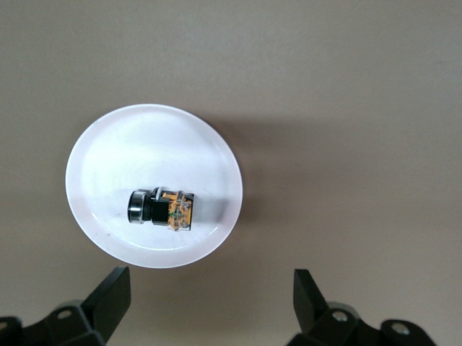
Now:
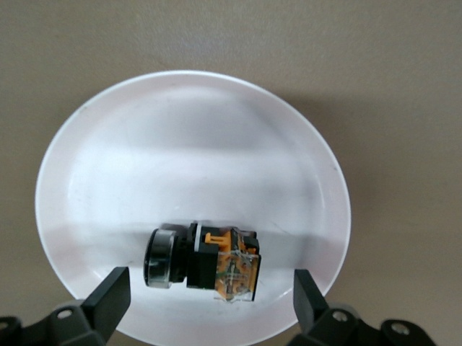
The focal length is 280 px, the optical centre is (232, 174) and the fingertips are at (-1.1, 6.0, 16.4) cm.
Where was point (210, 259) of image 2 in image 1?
[164, 205]
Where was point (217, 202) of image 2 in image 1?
[170, 176]
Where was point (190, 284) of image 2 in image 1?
[154, 220]
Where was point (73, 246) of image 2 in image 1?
[85, 202]
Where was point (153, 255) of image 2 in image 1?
[132, 204]
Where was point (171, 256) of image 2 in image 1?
[143, 205]
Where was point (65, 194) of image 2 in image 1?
[80, 171]
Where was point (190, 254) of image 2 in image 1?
[153, 202]
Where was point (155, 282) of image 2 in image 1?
[134, 220]
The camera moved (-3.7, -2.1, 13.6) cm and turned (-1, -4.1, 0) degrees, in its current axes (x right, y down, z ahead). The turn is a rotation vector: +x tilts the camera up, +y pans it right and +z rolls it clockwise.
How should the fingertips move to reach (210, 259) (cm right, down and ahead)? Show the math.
In image 1: (164, 205)
Lens distortion: small
Corrected for the turn = (164, 205) rotated by (1, 4.1, 0) degrees = (185, 200)
Disparity in y = 200 - 259 = -59 px
Pixels from centre = 200 - 174 = 26 px
Depth = (focal length * move down - pixels from centre * move ahead) / disparity = (280 * (-2.1) - 26 * 13.6) / (-59) = (-588 - 353.6) / (-59) = -941.6 / (-59) = 16.0 cm
Right of the camera = (x - centre x) * depth / focal length = (210 - 232) * 16.0 / 280 = -1.3 cm
Down from the camera = (y - centre y) * depth / focal length = (259 - 174) * 16.0 / 280 = 4.9 cm
Offset = (right, down, depth) - fingertips = (-1.3, 4.9, 16.0) - (-1.1, 6.0, 16.4) = (-0.2, -1.1, -0.4) cm
Between the fingers? maybe
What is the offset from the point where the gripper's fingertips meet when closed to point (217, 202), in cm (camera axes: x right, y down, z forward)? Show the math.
In image 1: (170, 176)
Lens distortion: small
Corrected for the turn = (170, 176) rotated by (1, 4.1, 0) degrees = (191, 171)
Disparity in y = 171 - 202 = -31 px
Pixels from centre = 171 - 174 = -3 px
Depth = (focal length * move down - pixels from centre * move ahead) / disparity = (280 * (-2.1) - (-3) * 13.6) / (-31) = (-588 - (-40.8)) / (-31) = -547.2 / (-31) = 17.7 cm
Right of the camera = (x - centre x) * depth / focal length = (217 - 232) * 17.7 / 280 = -0.9 cm
Down from the camera = (y - centre y) * depth / focal length = (202 - 174) * 17.7 / 280 = 1.8 cm
Offset = (right, down, depth) - fingertips = (-0.9, 1.8, 17.7) - (-1.1, 6.0, 16.4) = (0.2, -4.2, 1.3) cm
Between the fingers? no
